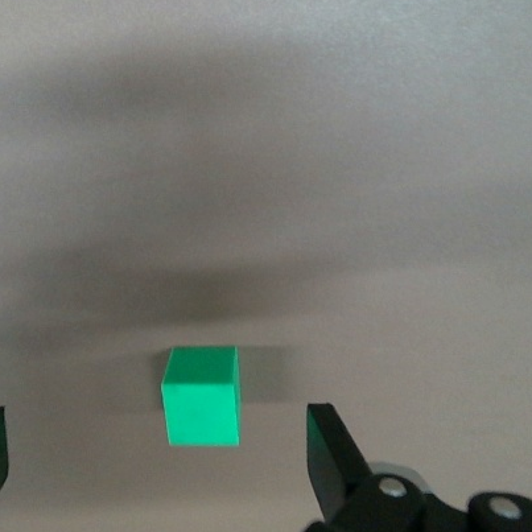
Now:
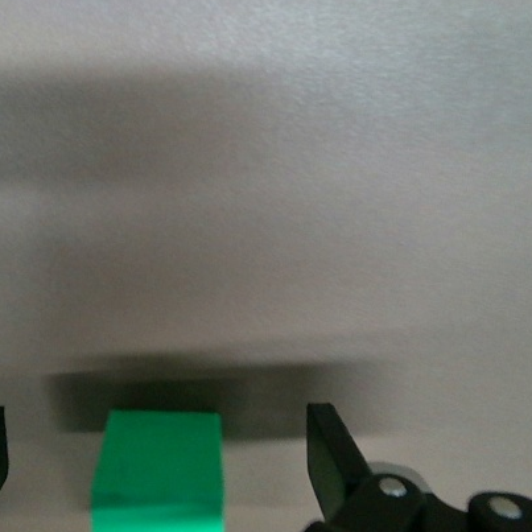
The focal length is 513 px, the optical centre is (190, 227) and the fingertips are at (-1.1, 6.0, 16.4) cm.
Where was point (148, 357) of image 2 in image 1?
[195, 320]
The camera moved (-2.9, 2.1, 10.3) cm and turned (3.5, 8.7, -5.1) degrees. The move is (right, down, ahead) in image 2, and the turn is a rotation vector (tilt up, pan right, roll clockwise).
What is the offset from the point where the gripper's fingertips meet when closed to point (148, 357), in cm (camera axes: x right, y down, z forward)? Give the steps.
In image 1: (195, 320)
Lens distortion: small
Without the rotation = (195, 320) rotated by (-3.5, -8.7, 5.1) degrees = (106, 351)
Parallax in x = 106 - 148 = -42 px
Pixels from centre = 106 - 190 = -84 px
Depth = (focal length * move right - pixels from centre * move ahead) / parallax = (513 * (-2.9) - (-84) * 10.3) / (-42) = (-1487.7 - (-865.2)) / (-42) = -622.5 / (-42) = 14.8 cm
Right of the camera = (x - centre x) * depth / focal length = (148 - 190) * 14.8 / 513 = -1.2 cm
Down from the camera = (y - centre y) * depth / focal length = (357 - 227) * 14.8 / 513 = 3.8 cm
From the fingertips = (right, down, depth) - fingertips = (-1.2, 3.8, 14.8) - (-1.1, 6.0, 16.4) = (-0.1, -2.2, -1.6) cm
Would the fingertips close on that exact spot? no
